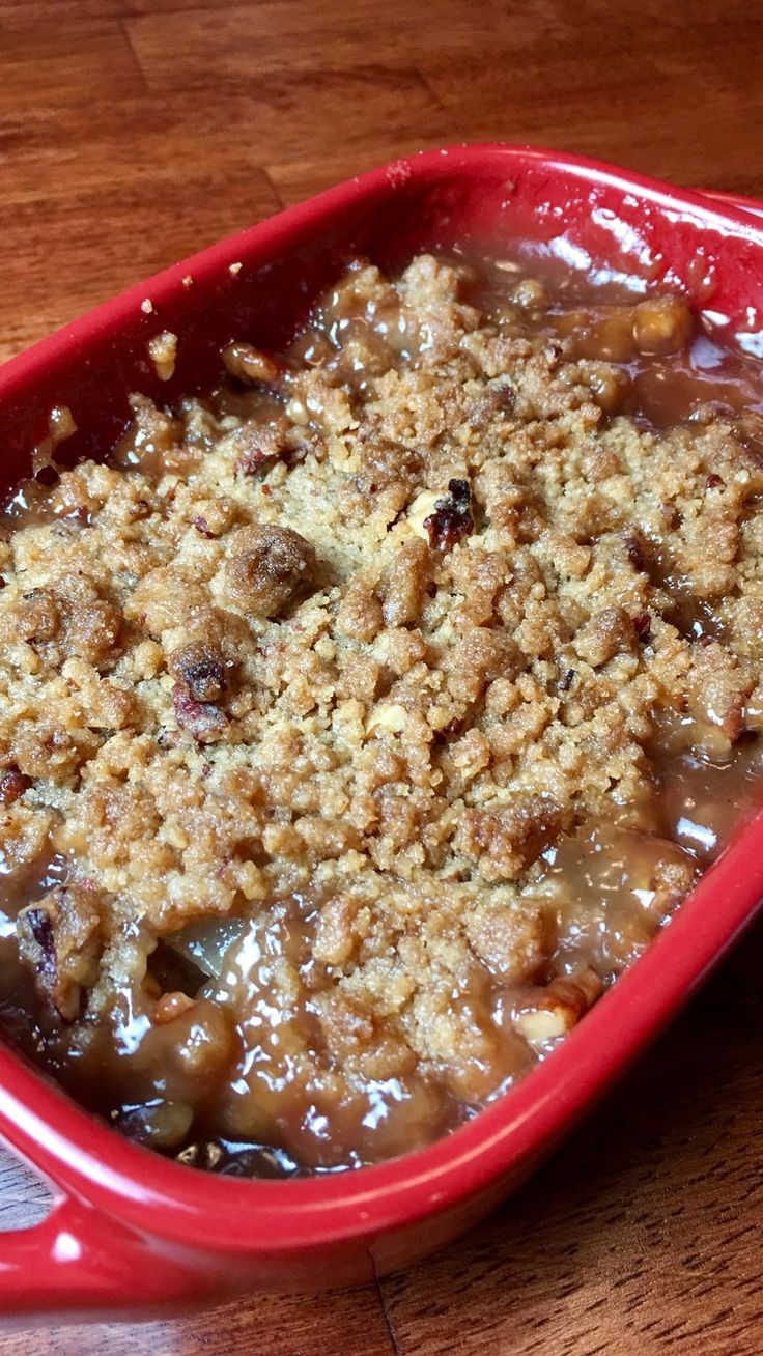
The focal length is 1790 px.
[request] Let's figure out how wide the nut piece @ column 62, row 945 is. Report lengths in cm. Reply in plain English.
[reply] Side to side, the width of the nut piece @ column 62, row 945 is about 1.1 cm.
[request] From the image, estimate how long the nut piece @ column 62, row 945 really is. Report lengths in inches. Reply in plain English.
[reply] The longest visible dimension of the nut piece @ column 62, row 945 is 0.7 in.
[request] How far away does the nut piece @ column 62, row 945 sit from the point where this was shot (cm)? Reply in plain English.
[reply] Along the camera's viewing axis, the nut piece @ column 62, row 945 is 23.9 cm out.
